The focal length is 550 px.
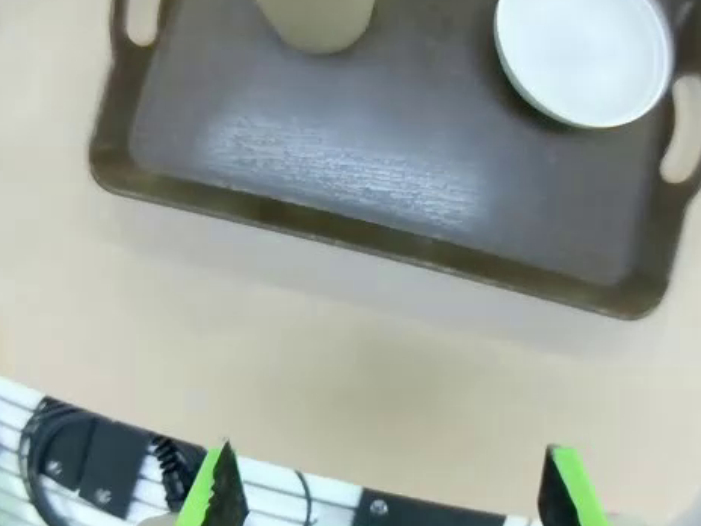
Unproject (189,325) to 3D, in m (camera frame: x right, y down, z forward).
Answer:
(-0.109, 0.041, 0.358)

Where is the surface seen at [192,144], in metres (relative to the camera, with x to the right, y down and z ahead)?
(-0.104, -0.079, 0.348)

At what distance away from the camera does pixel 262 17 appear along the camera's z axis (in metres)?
0.341

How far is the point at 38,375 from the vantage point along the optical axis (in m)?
0.361

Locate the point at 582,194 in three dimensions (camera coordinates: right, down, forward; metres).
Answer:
(0.156, -0.048, 0.348)

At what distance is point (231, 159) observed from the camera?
1.141ft

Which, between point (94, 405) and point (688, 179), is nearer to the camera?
point (688, 179)

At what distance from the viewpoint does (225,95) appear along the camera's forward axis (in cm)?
34.5

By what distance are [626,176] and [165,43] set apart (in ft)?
1.083

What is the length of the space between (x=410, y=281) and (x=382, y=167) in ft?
0.249

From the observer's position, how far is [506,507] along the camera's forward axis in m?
0.364

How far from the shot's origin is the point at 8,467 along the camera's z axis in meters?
0.514

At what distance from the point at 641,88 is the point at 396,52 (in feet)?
0.539

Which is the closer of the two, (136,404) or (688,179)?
(688,179)

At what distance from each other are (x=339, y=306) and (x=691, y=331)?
0.265 m

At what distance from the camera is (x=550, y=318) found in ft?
1.168

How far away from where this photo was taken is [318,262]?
0.354m

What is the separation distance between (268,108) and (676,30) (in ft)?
1.003

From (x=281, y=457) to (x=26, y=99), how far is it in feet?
1.061

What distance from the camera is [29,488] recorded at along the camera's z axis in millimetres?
504
